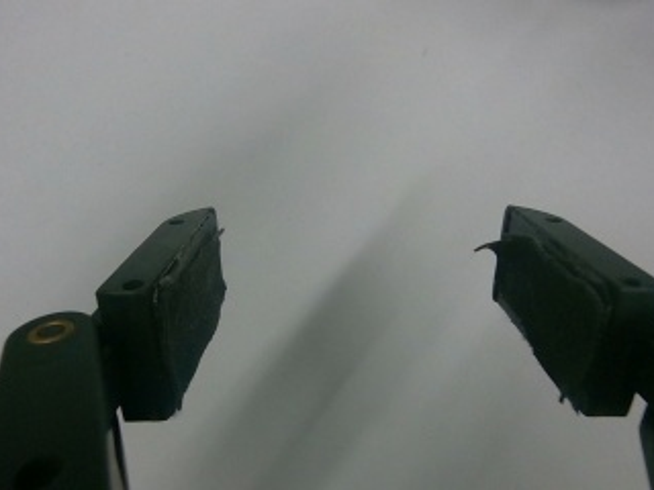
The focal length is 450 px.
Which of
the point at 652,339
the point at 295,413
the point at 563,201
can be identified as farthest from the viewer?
the point at 563,201

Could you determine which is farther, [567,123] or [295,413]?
[567,123]

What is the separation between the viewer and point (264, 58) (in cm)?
17.0

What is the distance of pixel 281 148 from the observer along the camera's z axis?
0.162m

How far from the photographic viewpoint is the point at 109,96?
6.41 inches

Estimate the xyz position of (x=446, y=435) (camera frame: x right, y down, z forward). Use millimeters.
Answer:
(39, 63, 145)

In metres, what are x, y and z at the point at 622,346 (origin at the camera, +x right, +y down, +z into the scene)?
(0.049, 0.017, 0.072)

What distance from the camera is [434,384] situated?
0.148 m

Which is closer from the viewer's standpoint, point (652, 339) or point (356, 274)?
point (652, 339)

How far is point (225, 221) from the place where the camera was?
156 millimetres

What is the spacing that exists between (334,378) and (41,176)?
0.123 meters

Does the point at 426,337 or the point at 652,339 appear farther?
the point at 426,337

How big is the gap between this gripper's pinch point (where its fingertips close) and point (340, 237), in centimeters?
4.6

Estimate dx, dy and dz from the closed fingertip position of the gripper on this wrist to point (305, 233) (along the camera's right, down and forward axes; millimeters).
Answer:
(-18, -6, 45)

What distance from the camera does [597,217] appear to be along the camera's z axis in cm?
16.4

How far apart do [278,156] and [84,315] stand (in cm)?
10.1

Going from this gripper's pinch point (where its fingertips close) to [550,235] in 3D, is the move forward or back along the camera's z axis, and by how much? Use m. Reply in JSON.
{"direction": "back", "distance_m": 0.024}

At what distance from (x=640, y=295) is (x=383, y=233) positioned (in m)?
0.094

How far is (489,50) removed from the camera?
6.93 inches

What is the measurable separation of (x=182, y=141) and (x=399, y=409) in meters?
0.120

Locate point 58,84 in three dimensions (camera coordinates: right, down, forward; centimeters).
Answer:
(-9.9, -5.9, 16.2)

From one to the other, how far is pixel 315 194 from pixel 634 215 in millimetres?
119

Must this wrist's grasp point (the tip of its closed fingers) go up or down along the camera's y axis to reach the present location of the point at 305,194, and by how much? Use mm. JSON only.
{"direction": "up", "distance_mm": 20}

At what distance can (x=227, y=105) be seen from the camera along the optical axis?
0.541ft

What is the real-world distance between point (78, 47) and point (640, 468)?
24.9 cm

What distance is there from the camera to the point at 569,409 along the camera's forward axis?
0.149 metres

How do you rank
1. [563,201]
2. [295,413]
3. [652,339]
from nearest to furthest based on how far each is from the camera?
[652,339] → [295,413] → [563,201]
